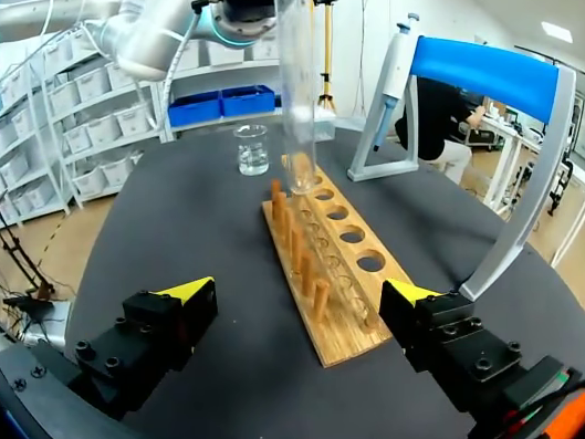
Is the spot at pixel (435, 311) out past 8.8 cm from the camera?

nope

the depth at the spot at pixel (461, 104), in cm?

109.7

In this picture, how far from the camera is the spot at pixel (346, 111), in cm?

240.9

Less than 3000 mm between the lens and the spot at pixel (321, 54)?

yep

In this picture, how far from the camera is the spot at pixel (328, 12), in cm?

137.6

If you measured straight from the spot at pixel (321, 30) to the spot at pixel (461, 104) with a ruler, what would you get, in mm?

1525

